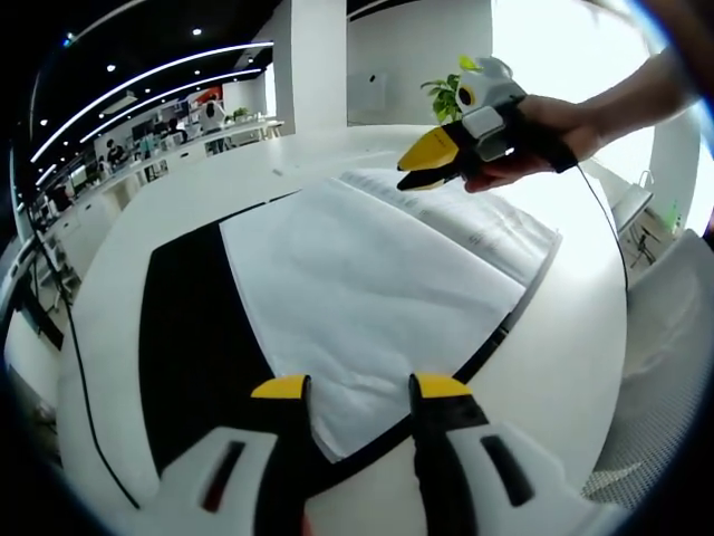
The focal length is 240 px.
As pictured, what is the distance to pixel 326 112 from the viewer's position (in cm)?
243.0

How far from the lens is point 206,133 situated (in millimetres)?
3068

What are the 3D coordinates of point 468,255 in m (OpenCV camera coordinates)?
(0.098, -0.012, 0.199)

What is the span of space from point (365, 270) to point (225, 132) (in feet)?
8.894

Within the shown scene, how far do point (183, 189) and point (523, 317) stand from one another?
2.169ft

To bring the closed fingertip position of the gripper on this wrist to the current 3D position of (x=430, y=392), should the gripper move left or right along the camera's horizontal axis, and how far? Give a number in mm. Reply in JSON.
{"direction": "right", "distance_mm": 26}

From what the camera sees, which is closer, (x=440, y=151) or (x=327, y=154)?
(x=440, y=151)

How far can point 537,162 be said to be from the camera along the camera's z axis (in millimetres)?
156

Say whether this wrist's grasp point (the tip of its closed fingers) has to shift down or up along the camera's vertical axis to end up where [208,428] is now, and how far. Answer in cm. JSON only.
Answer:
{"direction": "down", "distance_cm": 3.4}

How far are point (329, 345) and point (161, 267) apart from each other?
0.753ft

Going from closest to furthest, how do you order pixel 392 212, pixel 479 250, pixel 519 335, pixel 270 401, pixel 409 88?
pixel 270 401
pixel 519 335
pixel 479 250
pixel 392 212
pixel 409 88

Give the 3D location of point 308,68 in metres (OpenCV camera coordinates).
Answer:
(-0.592, -2.277, 1.919)

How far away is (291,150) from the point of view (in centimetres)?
60.0

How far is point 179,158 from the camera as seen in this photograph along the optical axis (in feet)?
4.787

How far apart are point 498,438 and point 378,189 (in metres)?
0.301

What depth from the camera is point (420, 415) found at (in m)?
0.073

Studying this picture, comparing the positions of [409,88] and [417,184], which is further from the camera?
[409,88]

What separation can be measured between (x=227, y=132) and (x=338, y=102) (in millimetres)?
1414

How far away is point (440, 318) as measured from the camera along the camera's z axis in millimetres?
151

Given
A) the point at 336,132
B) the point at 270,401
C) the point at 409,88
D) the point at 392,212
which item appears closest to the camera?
the point at 270,401

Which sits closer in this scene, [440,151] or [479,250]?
[440,151]

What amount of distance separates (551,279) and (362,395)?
217 millimetres

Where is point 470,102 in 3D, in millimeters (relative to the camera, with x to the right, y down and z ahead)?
(119, -180, 188)

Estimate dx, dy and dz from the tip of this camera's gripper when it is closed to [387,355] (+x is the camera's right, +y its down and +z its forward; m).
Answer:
(0.013, -0.006, 0.018)

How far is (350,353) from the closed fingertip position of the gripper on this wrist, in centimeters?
2.3

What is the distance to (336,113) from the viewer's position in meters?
2.520

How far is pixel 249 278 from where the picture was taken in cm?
18.8
